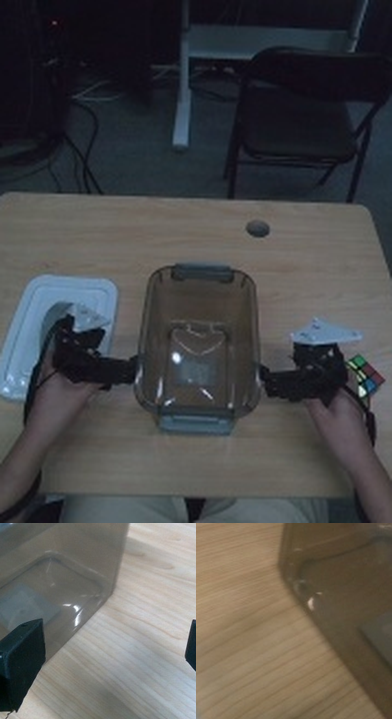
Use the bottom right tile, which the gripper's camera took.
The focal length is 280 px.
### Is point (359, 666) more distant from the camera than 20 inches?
no

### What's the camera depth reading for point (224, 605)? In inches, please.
Roughly 6.4 inches from the viewpoint.

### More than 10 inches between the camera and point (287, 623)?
no

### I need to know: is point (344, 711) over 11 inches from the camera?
no

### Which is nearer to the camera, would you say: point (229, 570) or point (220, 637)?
Point (220, 637), I think.

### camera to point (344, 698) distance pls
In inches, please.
Roughly 6.0 inches from the viewpoint.

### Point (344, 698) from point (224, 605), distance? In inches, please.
Just about 3.4 inches.

